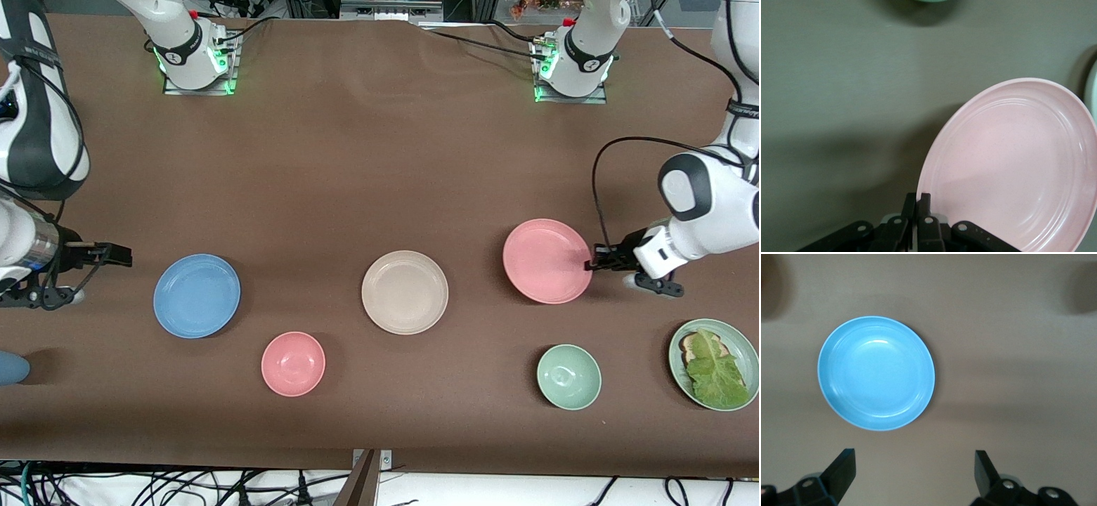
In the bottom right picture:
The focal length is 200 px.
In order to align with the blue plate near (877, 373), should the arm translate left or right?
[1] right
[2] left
2
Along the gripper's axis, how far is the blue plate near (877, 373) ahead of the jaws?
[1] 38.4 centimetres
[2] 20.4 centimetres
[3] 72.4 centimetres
2
